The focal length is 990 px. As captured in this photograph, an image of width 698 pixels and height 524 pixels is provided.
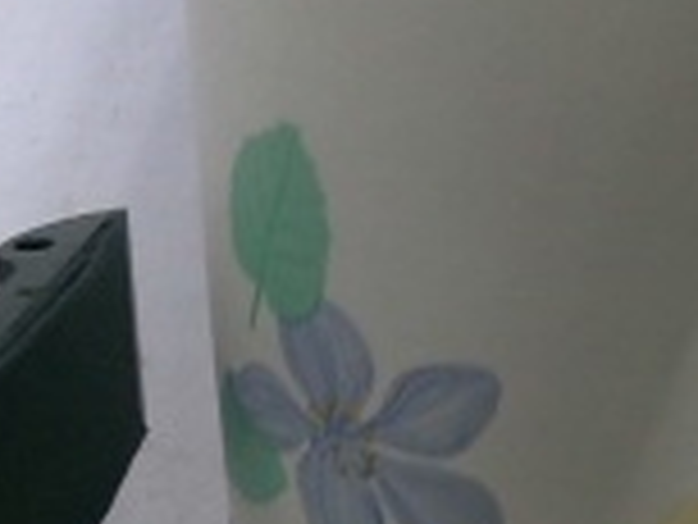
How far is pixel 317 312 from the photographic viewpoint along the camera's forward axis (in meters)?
0.06

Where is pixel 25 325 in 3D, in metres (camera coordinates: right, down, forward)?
(-0.026, 0.005, 0.082)

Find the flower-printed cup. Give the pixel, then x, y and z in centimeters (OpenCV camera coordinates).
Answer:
[536,312], at (1.1, 0.3, 5.5)

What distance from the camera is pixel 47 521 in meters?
0.08

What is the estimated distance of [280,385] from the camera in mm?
65

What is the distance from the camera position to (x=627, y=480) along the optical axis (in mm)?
60

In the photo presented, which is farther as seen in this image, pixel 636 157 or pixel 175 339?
pixel 175 339

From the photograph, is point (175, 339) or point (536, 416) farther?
point (175, 339)

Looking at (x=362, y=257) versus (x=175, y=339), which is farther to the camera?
(x=175, y=339)

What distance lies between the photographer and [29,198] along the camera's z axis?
0.19 meters

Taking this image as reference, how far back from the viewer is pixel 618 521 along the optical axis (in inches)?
2.39

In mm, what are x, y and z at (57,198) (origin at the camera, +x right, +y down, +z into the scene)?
(-56, -12, 194)

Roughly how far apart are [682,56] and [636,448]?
24 millimetres

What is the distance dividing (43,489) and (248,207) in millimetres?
35

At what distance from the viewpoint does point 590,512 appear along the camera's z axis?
2.38 inches

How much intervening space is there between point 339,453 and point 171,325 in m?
0.12

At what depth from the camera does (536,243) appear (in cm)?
5.3
